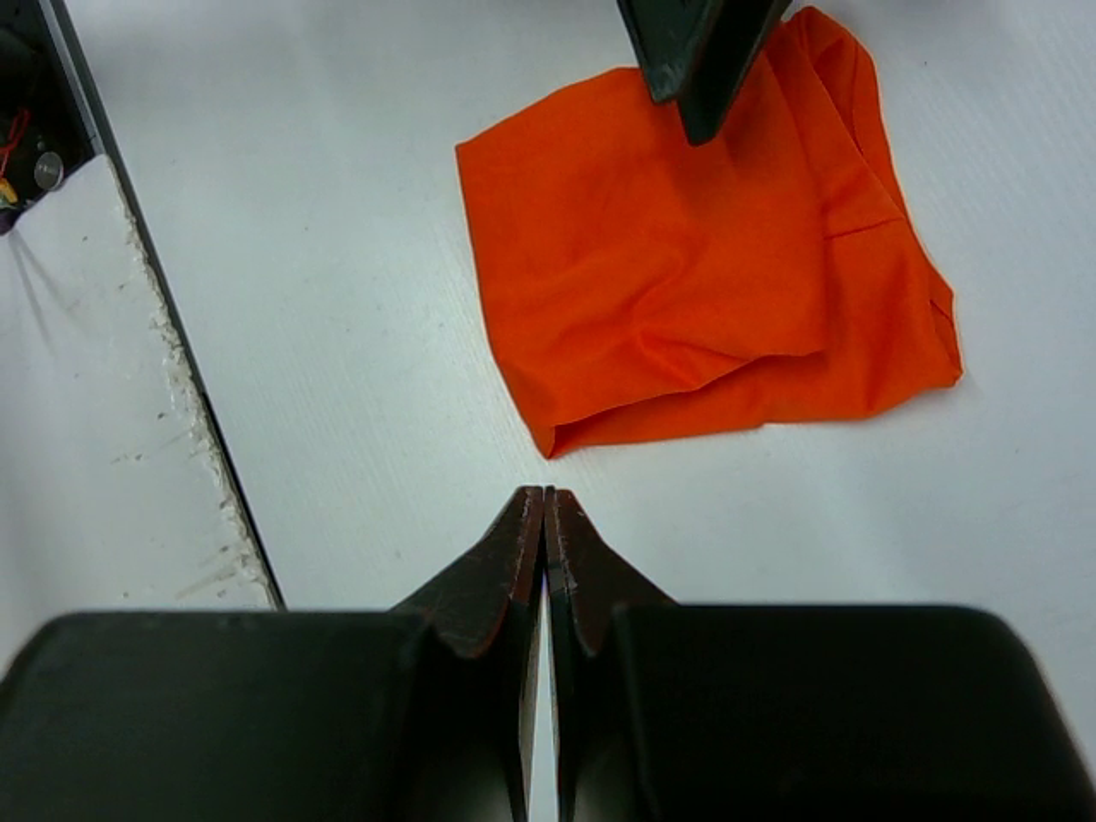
Question: Before I pick it up, is the orange cloth wider than 4 in? Yes or no?
Answer: Yes

